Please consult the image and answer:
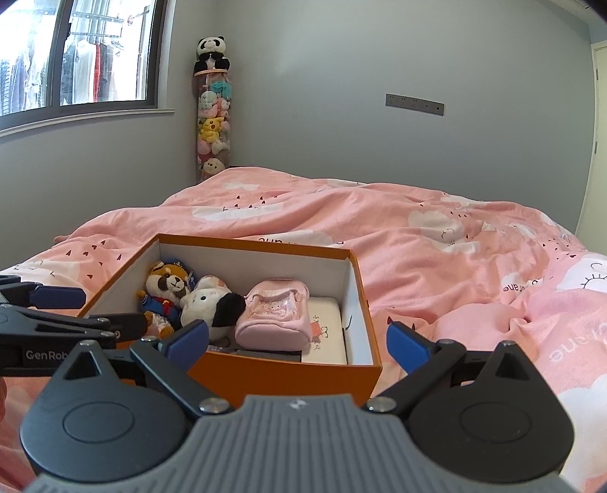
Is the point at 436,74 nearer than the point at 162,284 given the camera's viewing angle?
No

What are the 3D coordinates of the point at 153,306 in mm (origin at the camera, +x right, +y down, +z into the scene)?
(-190, 67, 337)

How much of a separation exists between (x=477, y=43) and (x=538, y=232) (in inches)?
61.00

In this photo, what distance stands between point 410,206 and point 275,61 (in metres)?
1.797

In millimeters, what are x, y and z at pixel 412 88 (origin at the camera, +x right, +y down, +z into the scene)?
(788, -1153, 1609)

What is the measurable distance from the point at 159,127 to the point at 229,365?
189.0 centimetres

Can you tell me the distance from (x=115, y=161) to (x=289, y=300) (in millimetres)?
1540

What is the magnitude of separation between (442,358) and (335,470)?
0.181 ft

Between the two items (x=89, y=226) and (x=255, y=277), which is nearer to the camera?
(x=255, y=277)

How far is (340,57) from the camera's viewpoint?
164.9cm

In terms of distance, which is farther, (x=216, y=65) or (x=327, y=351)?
(x=216, y=65)

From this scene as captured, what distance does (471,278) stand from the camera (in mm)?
524

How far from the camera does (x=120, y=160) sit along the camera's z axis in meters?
1.359

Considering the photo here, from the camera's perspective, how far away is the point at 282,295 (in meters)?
0.364

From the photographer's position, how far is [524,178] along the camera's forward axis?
5.161 ft

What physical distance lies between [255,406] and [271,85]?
223.1 centimetres

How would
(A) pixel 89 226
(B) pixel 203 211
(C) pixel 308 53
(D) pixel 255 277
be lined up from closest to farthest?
(D) pixel 255 277, (A) pixel 89 226, (B) pixel 203 211, (C) pixel 308 53

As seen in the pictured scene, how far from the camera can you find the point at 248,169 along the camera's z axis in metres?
1.123

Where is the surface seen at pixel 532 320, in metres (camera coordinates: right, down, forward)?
(0.357, 0.098, 0.317)

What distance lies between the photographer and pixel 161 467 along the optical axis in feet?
0.107

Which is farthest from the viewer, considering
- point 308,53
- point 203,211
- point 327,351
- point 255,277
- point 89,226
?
point 308,53

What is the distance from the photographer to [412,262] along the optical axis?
496 millimetres

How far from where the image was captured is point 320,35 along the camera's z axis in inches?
63.26
